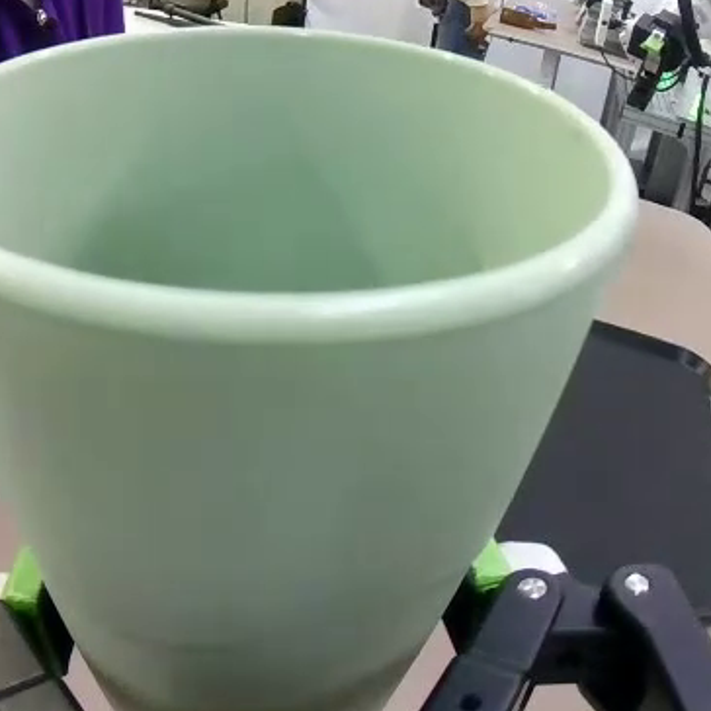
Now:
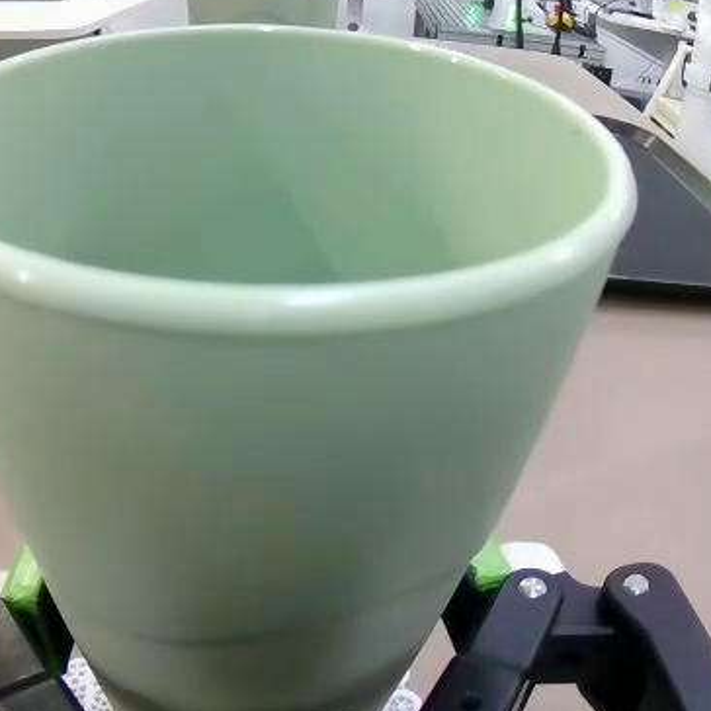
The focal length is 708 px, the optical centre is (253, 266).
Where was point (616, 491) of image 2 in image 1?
out of view
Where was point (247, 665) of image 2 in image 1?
on the gripper
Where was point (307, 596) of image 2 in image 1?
on the gripper
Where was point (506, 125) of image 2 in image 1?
on the gripper
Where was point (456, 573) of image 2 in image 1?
on the gripper
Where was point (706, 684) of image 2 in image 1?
on the gripper
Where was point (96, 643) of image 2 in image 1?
on the gripper
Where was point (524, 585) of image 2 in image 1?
on the gripper
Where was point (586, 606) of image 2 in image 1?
on the gripper
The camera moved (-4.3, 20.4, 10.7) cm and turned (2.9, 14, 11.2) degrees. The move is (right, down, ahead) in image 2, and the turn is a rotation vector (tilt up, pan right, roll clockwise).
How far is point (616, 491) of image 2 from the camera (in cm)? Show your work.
Match in image 1: out of view, so can't triangulate
Depth ≈ 22.2 cm
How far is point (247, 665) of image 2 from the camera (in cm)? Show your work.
Match in image 1: it moves with the camera, so can't triangulate
Depth ≈ 7.9 cm
